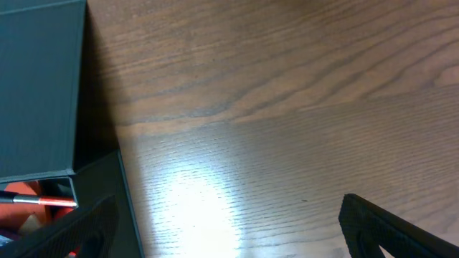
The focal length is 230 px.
The side-to-side move that centers the gripper on the lid is 0.199 m to the left.
Moving straight along its axis, the tool tip reaches the level of the lid after 0.195 m.
